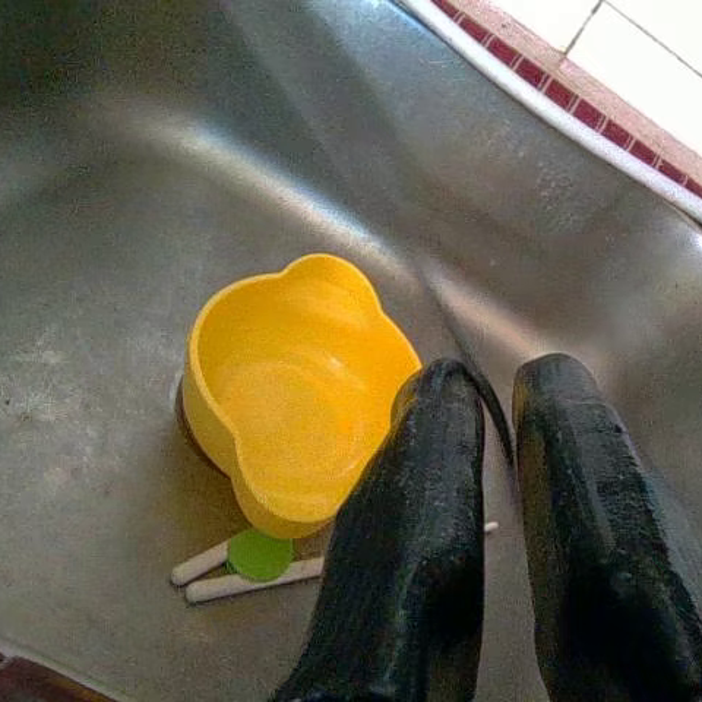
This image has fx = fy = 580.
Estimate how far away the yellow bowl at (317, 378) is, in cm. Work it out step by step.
True size ≈ 10.4 cm
Opposite edges: (205, 453), (396, 327)
Size in the image = √((396 - 205)² + (453 - 327)²) = 229 px
Depth = focal length · true size / size in the image = 580 · 10.4 / 229 = 26.3 cm
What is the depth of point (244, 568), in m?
0.232
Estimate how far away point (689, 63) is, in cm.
35.7
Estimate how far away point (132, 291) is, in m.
0.285
